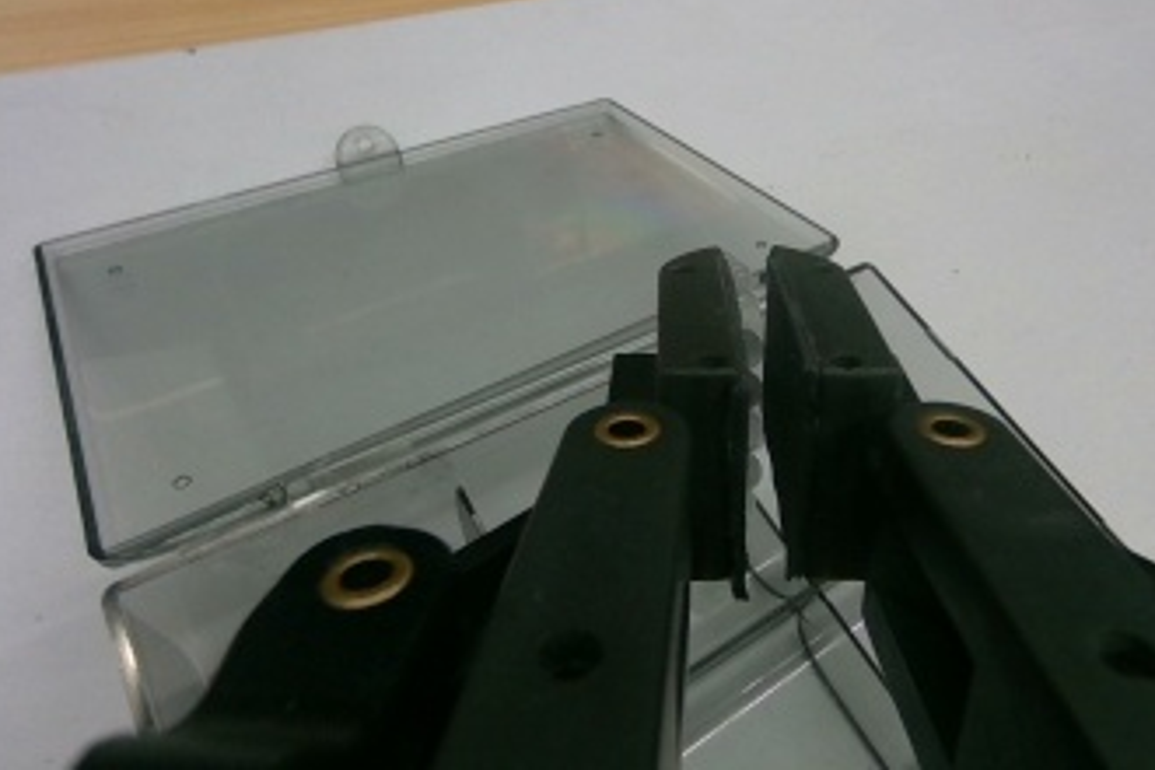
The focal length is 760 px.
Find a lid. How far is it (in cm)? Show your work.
Location: (309, 323)
Endpoints: (66, 413), (727, 173)
Span in pixels = sqrt((727 - 66)**2 + (413 - 173)**2) = 703 px
Actual span ~ 20.3 cm
Depth = focal length * actual span / span in pixels = 760 * 20.3 / 703 = 21.9 cm
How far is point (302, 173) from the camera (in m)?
0.242
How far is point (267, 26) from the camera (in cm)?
30.4
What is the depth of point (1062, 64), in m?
0.391
